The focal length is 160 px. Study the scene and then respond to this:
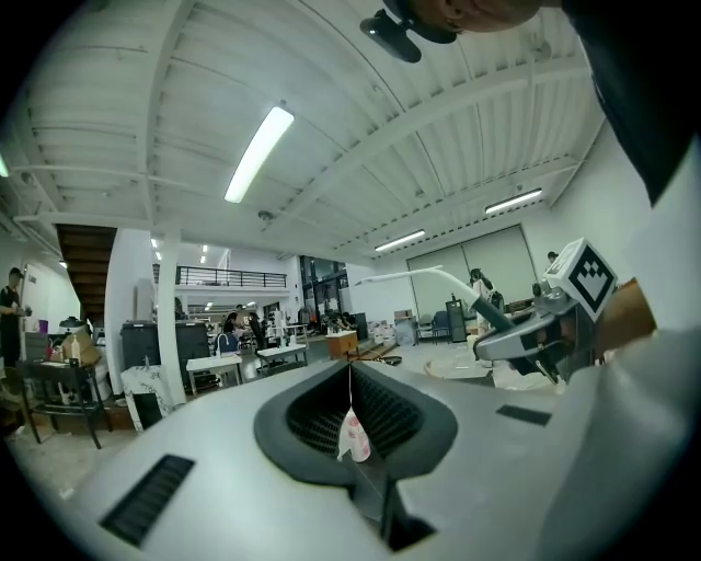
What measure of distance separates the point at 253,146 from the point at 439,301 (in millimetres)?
4986

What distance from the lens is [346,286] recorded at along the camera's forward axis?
476.1cm

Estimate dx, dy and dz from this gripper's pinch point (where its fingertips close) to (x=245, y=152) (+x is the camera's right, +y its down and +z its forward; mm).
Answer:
(-853, -1086, 907)

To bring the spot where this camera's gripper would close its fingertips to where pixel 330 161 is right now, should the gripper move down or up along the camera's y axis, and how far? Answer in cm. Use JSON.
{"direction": "up", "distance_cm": 140.0}

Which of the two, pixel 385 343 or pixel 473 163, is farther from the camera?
pixel 385 343

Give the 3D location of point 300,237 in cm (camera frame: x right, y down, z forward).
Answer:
(-104.6, -90.4, 337.7)

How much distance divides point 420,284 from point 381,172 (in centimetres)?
352.8

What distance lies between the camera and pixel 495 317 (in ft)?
0.555

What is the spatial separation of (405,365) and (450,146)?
358.9 centimetres

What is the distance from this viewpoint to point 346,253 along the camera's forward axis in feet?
14.273

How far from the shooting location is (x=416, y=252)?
4613 millimetres

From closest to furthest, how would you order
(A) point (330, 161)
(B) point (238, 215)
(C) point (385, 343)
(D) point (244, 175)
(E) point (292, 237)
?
(D) point (244, 175)
(A) point (330, 161)
(B) point (238, 215)
(E) point (292, 237)
(C) point (385, 343)

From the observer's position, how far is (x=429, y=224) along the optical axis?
3.547 metres

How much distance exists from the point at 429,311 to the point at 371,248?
2.484m

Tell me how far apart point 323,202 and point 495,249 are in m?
4.452

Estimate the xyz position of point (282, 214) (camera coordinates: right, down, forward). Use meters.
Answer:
(-1.046, -1.012, 2.352)

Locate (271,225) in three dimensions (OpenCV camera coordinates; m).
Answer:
(-1.351, -0.937, 2.607)

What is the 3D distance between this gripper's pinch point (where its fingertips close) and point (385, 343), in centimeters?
480.9

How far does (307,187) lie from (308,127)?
2.675ft

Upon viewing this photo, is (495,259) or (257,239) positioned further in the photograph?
(495,259)

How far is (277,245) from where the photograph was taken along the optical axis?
9.908 feet

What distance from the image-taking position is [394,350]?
4.059m

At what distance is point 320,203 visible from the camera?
7.823 feet

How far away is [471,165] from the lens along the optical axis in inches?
70.20

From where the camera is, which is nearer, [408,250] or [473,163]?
[473,163]

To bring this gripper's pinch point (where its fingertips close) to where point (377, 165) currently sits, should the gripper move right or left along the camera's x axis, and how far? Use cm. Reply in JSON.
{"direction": "right", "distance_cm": 32.9}

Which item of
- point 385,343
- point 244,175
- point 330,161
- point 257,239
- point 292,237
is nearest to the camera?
point 244,175
